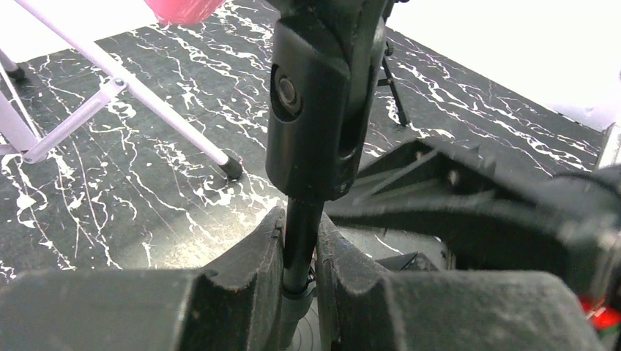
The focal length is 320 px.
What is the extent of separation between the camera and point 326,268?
0.270ft

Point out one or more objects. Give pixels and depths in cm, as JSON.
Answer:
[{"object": "thin black pole", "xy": [300, 241], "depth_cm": 10.1}, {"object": "lilac stand leg", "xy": [146, 95], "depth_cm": 27.6}, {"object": "black clip", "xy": [322, 95], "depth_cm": 6.3}]

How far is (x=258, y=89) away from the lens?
48.2 cm

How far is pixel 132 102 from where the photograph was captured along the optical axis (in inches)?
16.95

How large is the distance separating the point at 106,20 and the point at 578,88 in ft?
2.700

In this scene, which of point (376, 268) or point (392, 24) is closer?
point (376, 268)

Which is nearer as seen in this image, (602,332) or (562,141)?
(602,332)

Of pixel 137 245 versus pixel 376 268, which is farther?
pixel 137 245

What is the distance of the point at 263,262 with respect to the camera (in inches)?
3.30

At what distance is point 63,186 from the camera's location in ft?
1.108

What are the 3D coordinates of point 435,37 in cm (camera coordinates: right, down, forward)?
(27.3, -29.5, 65.7)

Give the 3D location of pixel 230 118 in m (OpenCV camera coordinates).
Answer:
(-0.102, -0.082, 0.435)

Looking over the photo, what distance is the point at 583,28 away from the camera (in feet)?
1.668

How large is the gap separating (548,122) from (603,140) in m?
0.092

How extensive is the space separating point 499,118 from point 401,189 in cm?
46.6

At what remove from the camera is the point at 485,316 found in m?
0.031

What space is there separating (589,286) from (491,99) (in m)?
0.546

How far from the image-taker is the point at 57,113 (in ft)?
1.317
